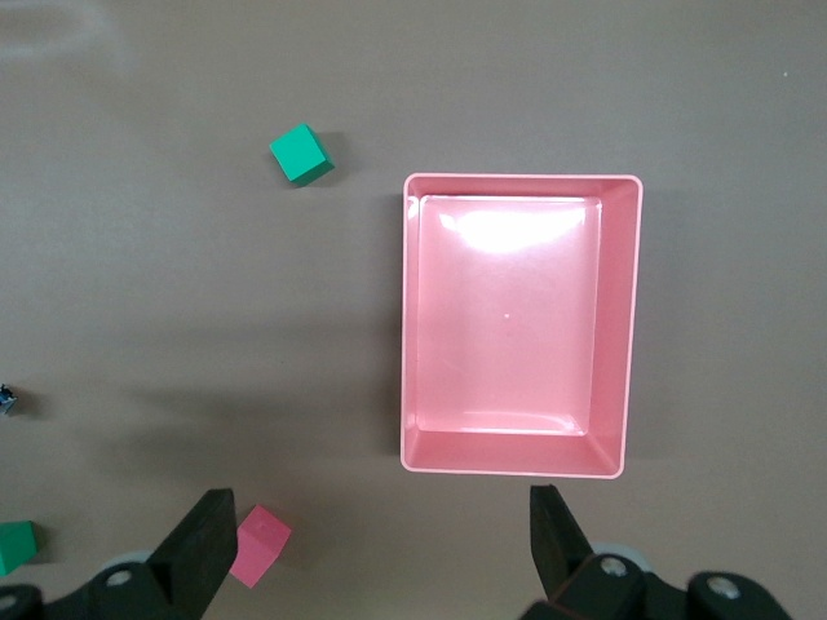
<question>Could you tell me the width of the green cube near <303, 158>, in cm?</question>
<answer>roughly 5.2 centimeters</answer>
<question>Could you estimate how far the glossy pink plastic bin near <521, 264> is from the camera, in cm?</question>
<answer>roughly 61.2 centimeters</answer>
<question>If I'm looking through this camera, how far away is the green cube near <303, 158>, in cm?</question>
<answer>roughly 56.7 centimeters</answer>
